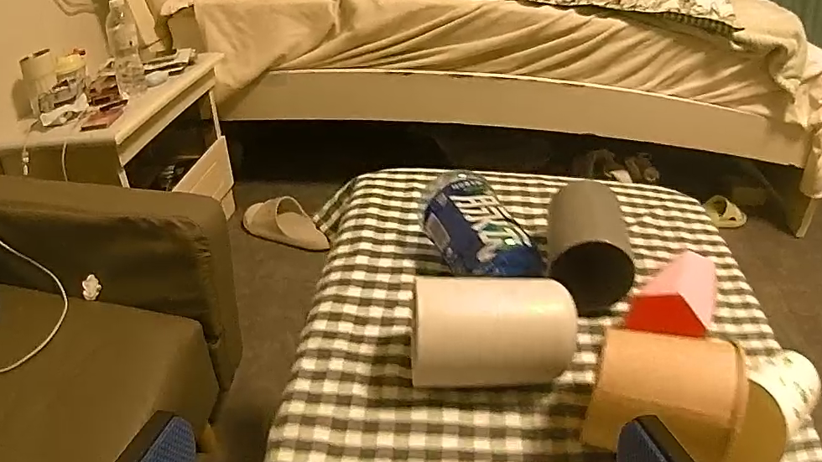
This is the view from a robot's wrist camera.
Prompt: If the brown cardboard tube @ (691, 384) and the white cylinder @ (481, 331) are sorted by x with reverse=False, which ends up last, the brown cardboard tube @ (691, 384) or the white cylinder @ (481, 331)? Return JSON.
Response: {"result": "the brown cardboard tube"}

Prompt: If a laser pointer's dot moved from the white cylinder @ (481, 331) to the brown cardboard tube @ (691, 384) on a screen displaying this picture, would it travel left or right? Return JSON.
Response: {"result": "right"}

